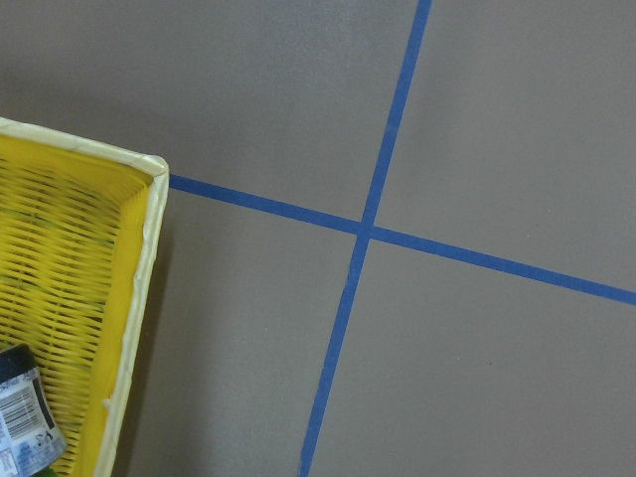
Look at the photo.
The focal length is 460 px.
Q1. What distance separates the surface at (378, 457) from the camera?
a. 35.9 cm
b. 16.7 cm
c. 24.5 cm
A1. a

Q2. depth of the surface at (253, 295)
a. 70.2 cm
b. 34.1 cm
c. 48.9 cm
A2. b

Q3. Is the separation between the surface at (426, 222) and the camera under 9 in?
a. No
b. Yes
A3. a

